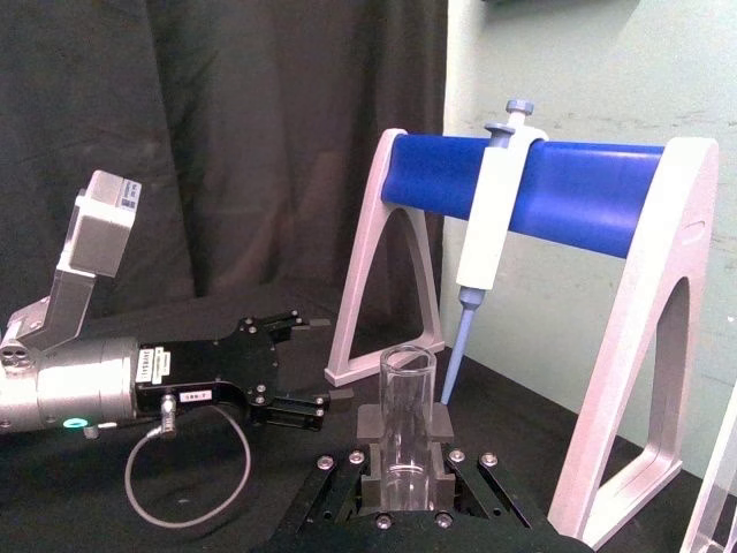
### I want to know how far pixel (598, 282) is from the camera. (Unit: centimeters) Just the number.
73.4

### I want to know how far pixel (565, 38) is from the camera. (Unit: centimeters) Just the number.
68.5

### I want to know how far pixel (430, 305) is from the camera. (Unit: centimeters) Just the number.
56.9

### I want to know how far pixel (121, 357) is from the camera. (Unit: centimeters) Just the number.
30.1

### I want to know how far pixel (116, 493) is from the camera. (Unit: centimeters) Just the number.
36.4

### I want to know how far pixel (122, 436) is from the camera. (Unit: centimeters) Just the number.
42.8

